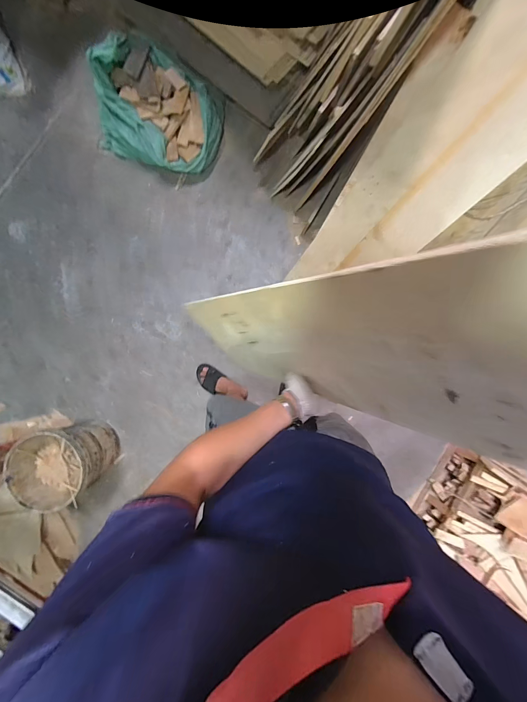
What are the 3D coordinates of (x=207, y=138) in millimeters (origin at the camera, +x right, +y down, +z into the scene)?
(-235, -884, 1243)

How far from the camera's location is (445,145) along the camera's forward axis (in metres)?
0.803

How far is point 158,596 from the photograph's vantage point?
8.15 inches

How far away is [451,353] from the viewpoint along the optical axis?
0.908 feet

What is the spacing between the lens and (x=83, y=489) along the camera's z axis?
1.085 meters

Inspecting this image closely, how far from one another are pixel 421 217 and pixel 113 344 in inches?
51.73

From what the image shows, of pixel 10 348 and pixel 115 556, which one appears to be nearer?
pixel 115 556

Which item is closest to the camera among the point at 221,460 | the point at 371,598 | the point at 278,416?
the point at 371,598

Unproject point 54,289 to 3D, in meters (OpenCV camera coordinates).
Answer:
(-0.938, -0.276, 1.340)

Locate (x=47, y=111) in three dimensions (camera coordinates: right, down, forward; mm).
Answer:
(-903, -1002, 1250)

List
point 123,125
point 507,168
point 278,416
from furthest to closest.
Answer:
point 123,125, point 507,168, point 278,416

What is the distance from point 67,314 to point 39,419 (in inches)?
19.39

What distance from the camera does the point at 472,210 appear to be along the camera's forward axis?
85.7cm

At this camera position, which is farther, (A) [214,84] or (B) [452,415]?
(A) [214,84]

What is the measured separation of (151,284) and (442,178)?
3.852 feet

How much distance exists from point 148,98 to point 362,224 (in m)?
0.952

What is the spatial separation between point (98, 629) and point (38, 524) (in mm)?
1542

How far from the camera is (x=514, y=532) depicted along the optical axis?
3.299ft

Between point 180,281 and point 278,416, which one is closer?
point 278,416

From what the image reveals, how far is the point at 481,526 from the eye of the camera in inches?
42.27

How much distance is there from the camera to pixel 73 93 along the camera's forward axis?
4.127ft

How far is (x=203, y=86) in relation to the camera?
4.037 ft

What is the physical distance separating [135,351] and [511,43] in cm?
149.2
